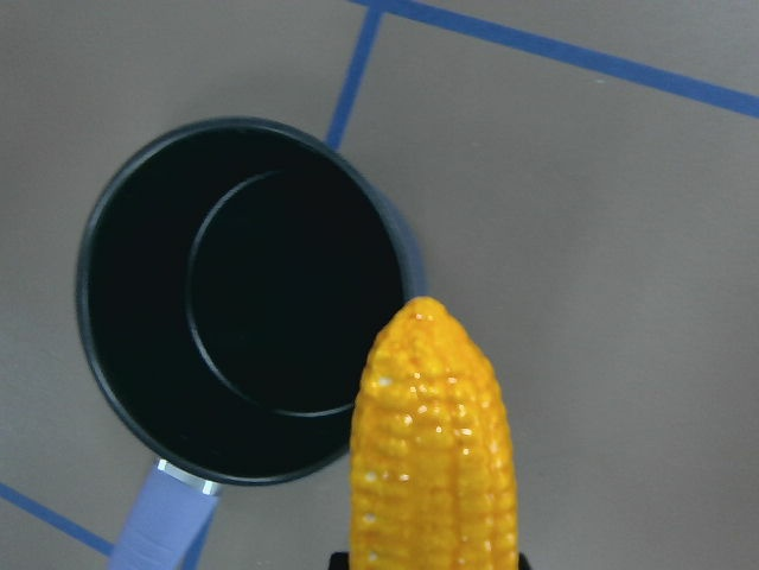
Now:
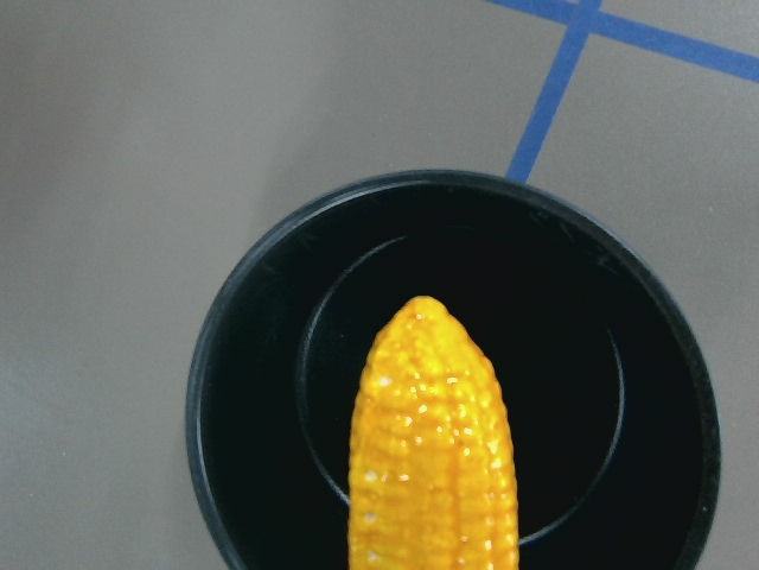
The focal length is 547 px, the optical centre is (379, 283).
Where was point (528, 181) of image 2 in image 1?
[344, 130]
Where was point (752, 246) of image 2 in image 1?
[503, 171]
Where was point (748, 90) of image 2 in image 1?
[497, 52]
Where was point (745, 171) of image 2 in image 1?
[497, 114]
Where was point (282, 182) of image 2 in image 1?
hidden
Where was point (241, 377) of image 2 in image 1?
[119, 281]
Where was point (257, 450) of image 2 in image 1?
[140, 338]
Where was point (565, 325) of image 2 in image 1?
[372, 239]
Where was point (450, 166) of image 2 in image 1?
[287, 121]
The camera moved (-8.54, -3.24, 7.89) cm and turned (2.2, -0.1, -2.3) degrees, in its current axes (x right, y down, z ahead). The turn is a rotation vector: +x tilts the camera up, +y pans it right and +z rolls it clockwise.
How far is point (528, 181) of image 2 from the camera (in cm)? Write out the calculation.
In image 1: (344, 130)
Lens distortion: small
Corrected for the turn = (344, 130) rotated by (-2.2, 0.1, 2.3) degrees = (351, 151)
Shift in x = 351 − 528 = -177 px
Pixels from centre = 351 − 379 = -28 px
Depth = (focal length × move right − pixels from centre × move ahead) / shift = (547 × (-8.54) − (-28) × 7.89) / (-177) = (-4671.38 − (-220.92)) / (-177) = -4450.46 / (-177) = 25.1 cm
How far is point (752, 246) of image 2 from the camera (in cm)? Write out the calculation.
In image 1: (503, 171)
Lens distortion: small
Corrected for the turn = (503, 171) rotated by (-2.2, 0.1, 2.3) degrees = (507, 198)
Shift in x = 507 − 752 = -245 px
Pixels from centre = 507 − 379 = 128 px
Depth = (focal length × move right − pixels from centre × move ahead) / shift = (547 × (-8.54) − 128 × 7.89) / (-245) = (-4671.38 − 1009.92) / (-245) = -5681.3 / (-245) = 23.2 cm
